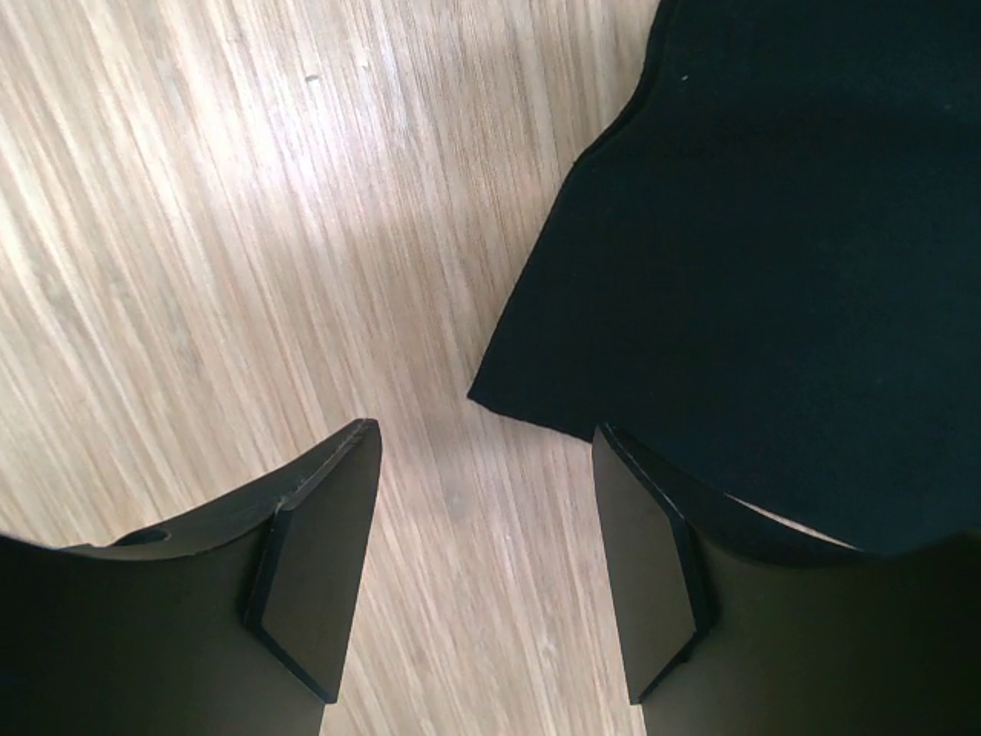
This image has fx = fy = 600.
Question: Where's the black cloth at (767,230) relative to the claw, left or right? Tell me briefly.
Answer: Right!

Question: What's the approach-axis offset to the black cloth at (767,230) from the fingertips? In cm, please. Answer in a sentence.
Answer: I'd say 4.8 centimeters.

